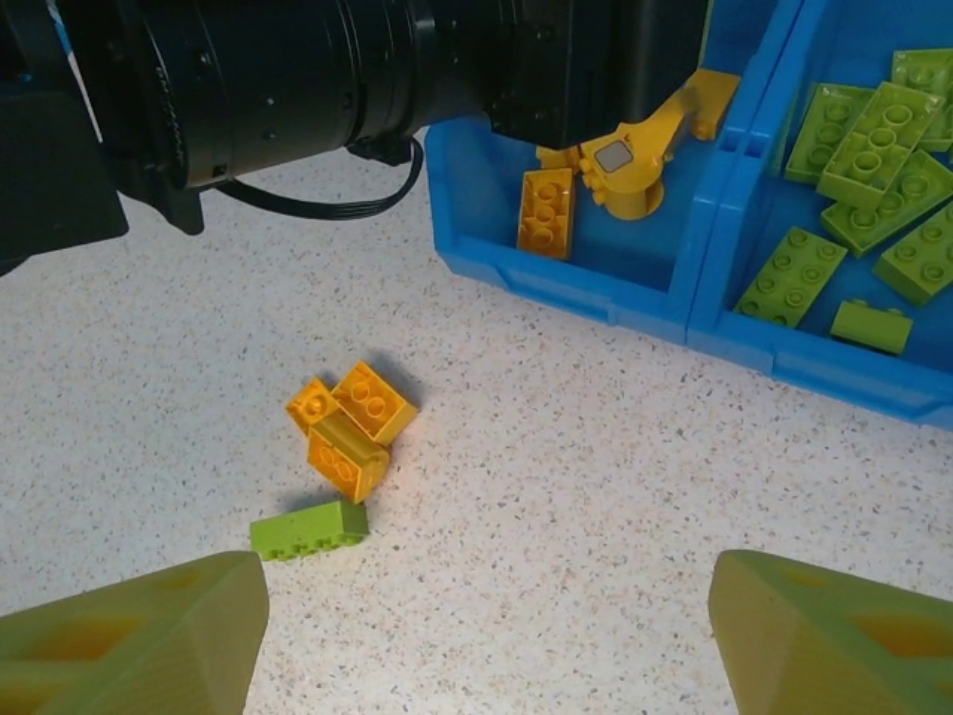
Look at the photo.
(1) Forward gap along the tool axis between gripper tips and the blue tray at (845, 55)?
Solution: Something like 0.339 m.
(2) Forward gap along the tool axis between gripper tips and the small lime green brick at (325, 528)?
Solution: Something like 0.194 m.
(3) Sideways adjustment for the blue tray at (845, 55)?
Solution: Roughly 0.225 m to the right.
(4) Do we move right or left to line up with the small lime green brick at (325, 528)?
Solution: Left, as far as I can tell.
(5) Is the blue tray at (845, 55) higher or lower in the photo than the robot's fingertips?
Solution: In the photo, the blue tray at (845, 55) appears higher than the robot's fingertips.
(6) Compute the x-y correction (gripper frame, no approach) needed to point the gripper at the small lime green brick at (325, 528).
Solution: You'd move 0.092 m to the left and 0.164 m down.
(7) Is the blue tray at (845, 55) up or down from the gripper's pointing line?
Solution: In the gripper's frame, pointing straight at the blue tray at (845, 55) requires the gripper to move up.
